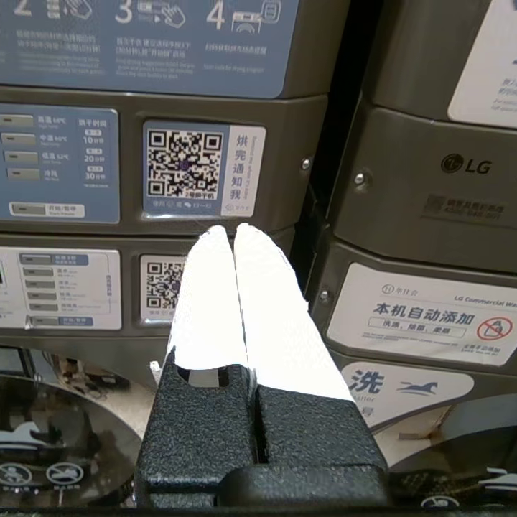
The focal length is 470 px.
* **gripper opening for the QR sticker at pixel (183, 151):** 6 cm
* **the QR sticker at pixel (183, 151) camera range:** 38 cm
